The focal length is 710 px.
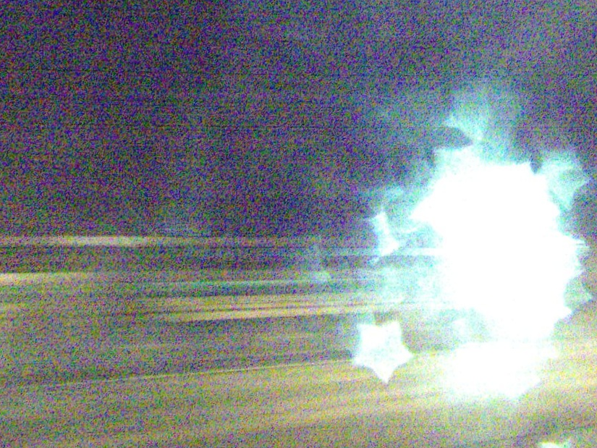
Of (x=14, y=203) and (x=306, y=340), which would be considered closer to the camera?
(x=306, y=340)

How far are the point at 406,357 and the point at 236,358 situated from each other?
2089mm

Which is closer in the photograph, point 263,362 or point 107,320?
point 263,362

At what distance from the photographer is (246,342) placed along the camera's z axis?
9.77 meters

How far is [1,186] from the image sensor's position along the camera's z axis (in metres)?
27.6

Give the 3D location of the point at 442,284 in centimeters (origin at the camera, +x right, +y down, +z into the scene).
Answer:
(225, 91, 1102)

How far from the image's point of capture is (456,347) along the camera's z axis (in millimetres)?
9112

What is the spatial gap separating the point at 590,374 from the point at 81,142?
32943 mm

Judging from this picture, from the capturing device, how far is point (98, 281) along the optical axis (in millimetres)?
9630

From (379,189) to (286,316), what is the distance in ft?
82.6

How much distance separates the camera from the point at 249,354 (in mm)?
9371

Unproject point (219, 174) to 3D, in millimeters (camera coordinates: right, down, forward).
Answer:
(-3313, -2101, 32876)

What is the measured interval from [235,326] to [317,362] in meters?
2.17

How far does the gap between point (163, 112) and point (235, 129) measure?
5065mm

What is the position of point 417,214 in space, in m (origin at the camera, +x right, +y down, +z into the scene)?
(7.34, -0.58, 44.07)

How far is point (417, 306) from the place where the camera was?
36.3 ft

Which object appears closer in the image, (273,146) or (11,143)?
(273,146)

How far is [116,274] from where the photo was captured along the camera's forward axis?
31.7ft

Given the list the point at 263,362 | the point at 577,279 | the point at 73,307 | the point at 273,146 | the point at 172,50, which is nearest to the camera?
the point at 172,50

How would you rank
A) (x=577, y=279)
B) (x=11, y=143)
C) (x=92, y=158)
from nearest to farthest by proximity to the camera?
1. (x=577, y=279)
2. (x=92, y=158)
3. (x=11, y=143)

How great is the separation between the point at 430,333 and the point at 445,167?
33.8 metres

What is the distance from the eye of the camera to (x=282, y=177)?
3374 centimetres

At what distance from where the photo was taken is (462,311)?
1173cm
